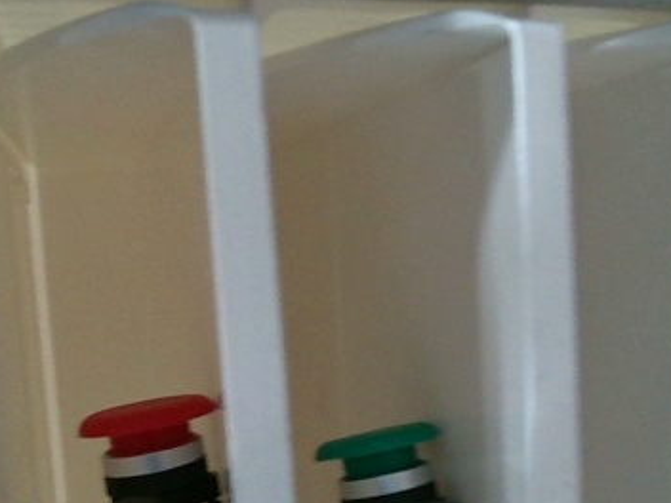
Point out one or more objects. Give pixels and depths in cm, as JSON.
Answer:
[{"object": "red-capped button", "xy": [153, 431], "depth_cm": 20.8}, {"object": "green-capped button", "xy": [382, 456], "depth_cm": 21.8}]

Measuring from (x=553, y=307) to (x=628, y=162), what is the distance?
8.1 centimetres

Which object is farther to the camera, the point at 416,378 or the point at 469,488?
the point at 416,378

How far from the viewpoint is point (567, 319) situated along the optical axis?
164 mm

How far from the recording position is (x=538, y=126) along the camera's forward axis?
163mm

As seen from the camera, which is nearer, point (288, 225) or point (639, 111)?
point (639, 111)

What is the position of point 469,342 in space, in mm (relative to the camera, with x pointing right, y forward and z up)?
(35, 192, -24)

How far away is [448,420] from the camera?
0.690 ft

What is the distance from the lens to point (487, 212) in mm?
177

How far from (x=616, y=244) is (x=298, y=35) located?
0.404ft

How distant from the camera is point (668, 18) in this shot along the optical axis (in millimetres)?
182

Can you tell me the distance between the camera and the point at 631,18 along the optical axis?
0.587 ft

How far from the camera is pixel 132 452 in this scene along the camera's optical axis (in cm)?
20.5

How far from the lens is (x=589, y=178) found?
0.24 m

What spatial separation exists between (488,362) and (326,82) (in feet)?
0.29

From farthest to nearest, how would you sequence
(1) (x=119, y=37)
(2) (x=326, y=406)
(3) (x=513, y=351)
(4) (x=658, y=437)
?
(2) (x=326, y=406), (4) (x=658, y=437), (3) (x=513, y=351), (1) (x=119, y=37)

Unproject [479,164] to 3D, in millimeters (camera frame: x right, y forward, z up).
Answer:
(35, 179, 21)

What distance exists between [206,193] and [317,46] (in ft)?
0.18
